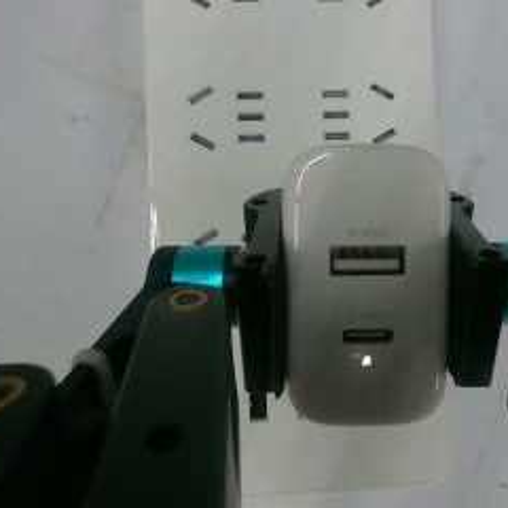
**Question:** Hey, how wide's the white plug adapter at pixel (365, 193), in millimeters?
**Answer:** Close to 32 mm.

